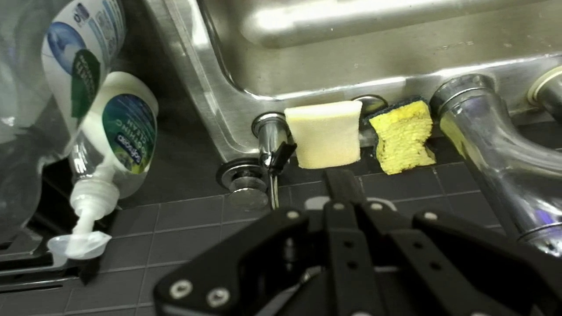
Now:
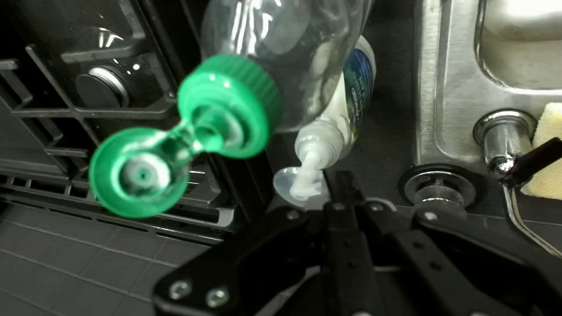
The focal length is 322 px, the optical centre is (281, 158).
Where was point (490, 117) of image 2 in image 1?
[258, 120]
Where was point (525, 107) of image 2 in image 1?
[279, 109]
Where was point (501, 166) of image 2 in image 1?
[265, 162]
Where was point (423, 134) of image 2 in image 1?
[217, 141]
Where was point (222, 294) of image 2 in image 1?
on the gripper
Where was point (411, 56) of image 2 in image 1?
[180, 84]
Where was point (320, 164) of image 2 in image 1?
[96, 217]
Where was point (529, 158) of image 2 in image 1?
[279, 153]
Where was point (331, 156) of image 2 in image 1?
[106, 206]
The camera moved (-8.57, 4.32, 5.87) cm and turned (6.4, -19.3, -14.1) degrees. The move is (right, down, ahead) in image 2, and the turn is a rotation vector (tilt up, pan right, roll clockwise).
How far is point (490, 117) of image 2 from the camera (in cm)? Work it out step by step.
Same point in image 1: (258, 120)
Lens distortion: small
Without the rotation = (258, 120) rotated by (-6.4, 19.3, 14.1) degrees = (373, 165)
Parallax in x = 373 - 490 = -117 px
Pixels from centre = 373 - 281 = 92 px
Depth = (focal length · move right - pixels from centre · move ahead) / parallax = (322 · (-8.57) - 92 · 5.87) / (-117) = (-2759.54 - 540.04) / (-117) = -3299.58 / (-117) = 28.2 cm
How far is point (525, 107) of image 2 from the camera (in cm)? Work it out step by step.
Same point in image 1: (279, 109)
Lens distortion: small
Without the rotation = (279, 109) rotated by (-6.4, 19.3, 14.1) degrees = (398, 158)
Parallax in x = 398 - 525 = -127 px
Pixels from centre = 398 - 281 = 117 px
Depth = (focal length · move right - pixels from centre · move ahead) / parallax = (322 · (-8.57) - 117 · 5.87) / (-127) = (-2759.54 - 686.79) / (-127) = -3446.33 / (-127) = 27.1 cm
